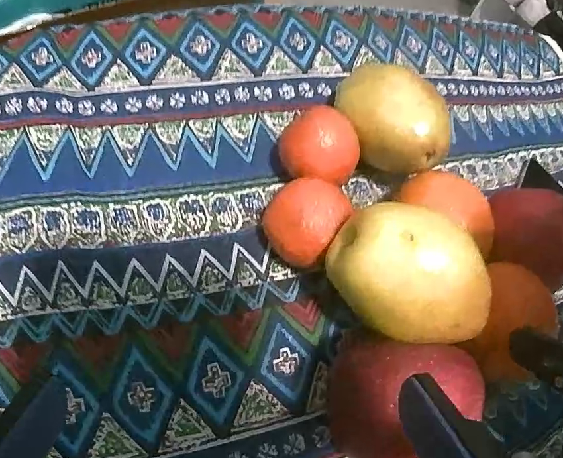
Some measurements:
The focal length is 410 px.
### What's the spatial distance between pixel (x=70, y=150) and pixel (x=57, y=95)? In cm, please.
4 cm

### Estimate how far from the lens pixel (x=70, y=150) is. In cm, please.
20 cm

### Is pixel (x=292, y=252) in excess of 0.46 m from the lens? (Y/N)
N

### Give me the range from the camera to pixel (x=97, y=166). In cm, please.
20 cm

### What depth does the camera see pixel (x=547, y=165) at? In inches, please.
13 in

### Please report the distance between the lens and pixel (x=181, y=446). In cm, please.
16 cm

